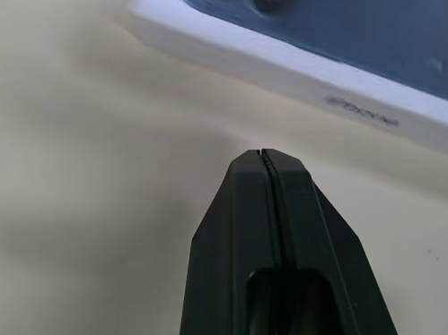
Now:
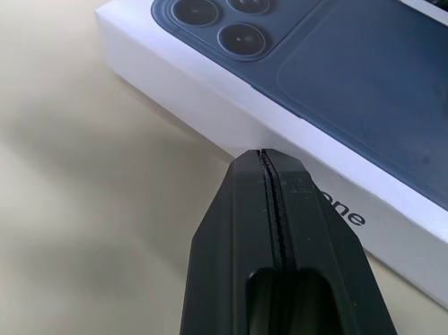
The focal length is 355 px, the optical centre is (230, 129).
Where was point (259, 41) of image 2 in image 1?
moved
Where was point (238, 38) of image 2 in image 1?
moved
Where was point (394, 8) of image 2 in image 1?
out of view
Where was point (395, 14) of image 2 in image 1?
out of view
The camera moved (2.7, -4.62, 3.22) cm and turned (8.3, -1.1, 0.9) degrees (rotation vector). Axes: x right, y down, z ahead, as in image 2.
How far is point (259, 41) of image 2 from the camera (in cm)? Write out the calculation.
In image 1: it moved, so can't triangulate
Depth: about 11.4 cm
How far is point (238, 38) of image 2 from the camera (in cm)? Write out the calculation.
In image 1: it moved, so can't triangulate
Depth: about 11.3 cm
